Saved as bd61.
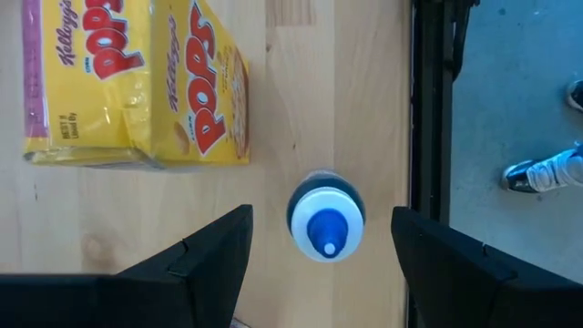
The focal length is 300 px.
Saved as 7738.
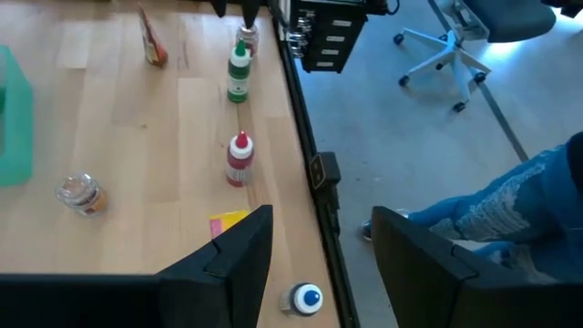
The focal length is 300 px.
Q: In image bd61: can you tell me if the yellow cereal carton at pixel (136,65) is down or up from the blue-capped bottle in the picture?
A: up
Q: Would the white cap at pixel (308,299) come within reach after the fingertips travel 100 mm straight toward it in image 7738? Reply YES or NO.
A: NO
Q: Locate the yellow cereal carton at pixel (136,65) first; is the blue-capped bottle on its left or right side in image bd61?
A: right
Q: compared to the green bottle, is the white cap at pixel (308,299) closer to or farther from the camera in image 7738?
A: closer
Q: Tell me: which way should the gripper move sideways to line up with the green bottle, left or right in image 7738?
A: left
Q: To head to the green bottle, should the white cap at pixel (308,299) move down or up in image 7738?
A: up
